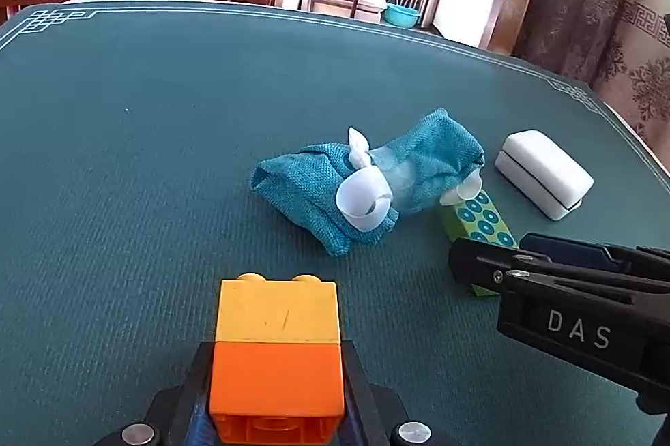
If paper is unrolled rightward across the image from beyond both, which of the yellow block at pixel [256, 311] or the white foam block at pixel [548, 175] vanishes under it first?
the yellow block

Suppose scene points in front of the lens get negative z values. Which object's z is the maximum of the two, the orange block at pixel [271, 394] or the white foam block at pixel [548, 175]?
the orange block

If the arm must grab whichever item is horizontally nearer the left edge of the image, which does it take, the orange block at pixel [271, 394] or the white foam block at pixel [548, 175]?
the orange block

